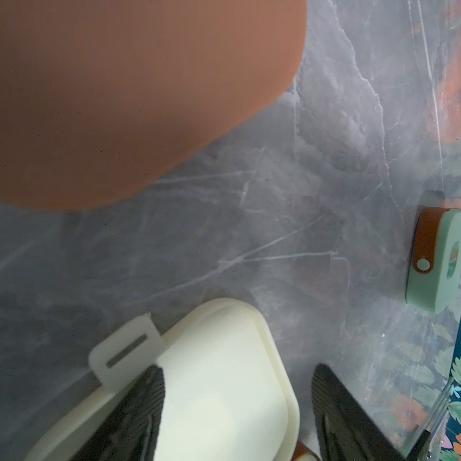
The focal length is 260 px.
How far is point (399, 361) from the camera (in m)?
0.315
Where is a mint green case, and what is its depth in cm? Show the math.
Pixel: (433, 287)
Opposite edges: (427, 311), (446, 210)
Size in pixels = sqrt((446 - 427)^2 + (311 - 210)^2) = 103 px
Real size: about 10.2 cm
Distance from the camera = focal length * real size / size in pixels = 260 * 10.2 / 103 = 25.7 cm
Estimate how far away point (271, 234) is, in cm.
13.0
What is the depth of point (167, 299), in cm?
9.8
